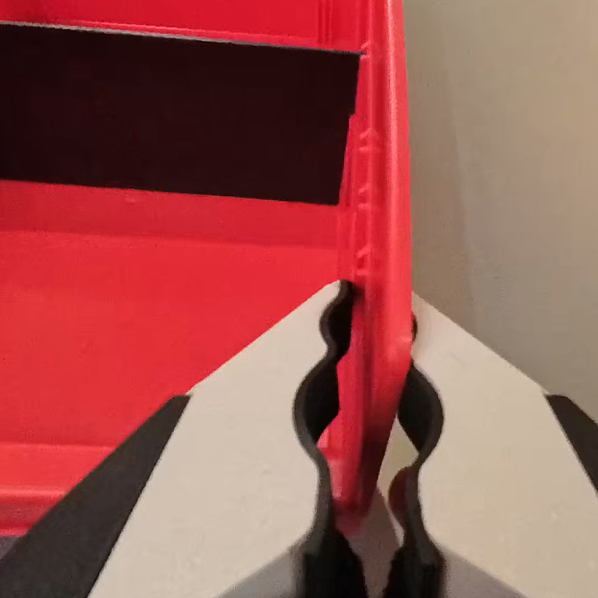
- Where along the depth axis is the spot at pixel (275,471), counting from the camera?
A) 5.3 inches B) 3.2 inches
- B
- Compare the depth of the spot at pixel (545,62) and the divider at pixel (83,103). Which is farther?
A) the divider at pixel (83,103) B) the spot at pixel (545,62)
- B
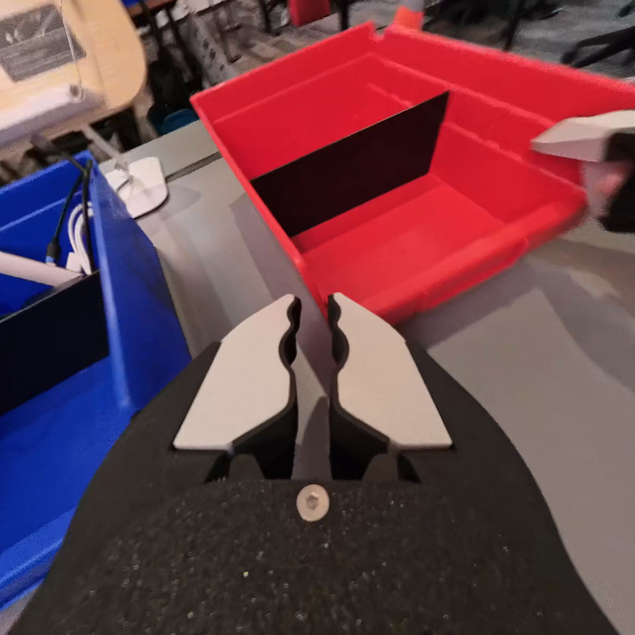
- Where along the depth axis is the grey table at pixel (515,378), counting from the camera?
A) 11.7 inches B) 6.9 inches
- B
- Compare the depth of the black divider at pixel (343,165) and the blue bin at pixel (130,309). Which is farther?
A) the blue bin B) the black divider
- B
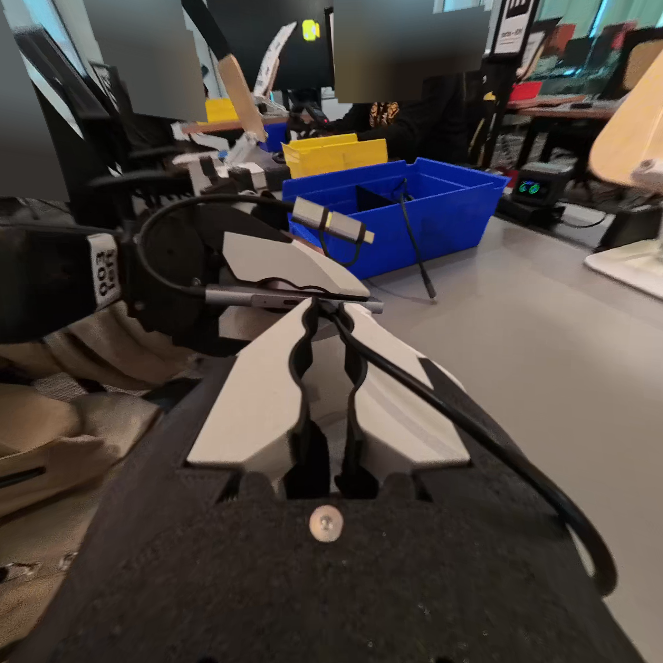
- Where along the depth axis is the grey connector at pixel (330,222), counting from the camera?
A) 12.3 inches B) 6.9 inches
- B
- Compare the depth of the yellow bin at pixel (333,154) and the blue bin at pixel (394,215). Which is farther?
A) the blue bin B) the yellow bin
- B
